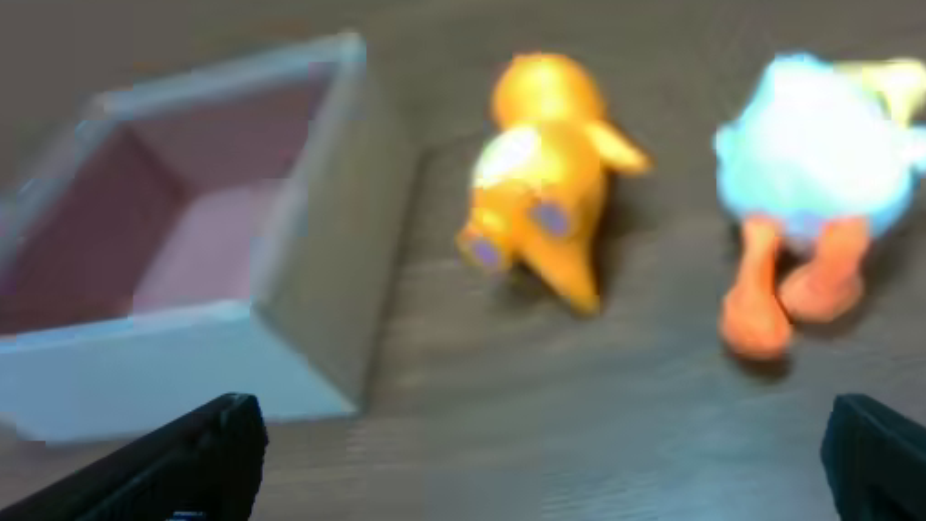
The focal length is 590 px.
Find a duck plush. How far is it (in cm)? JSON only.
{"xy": [826, 153], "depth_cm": 22.9}
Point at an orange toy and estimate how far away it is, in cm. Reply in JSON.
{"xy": [538, 175], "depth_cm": 25.9}
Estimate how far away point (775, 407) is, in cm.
23.2
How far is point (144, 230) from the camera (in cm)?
39.7
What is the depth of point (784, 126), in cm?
23.7
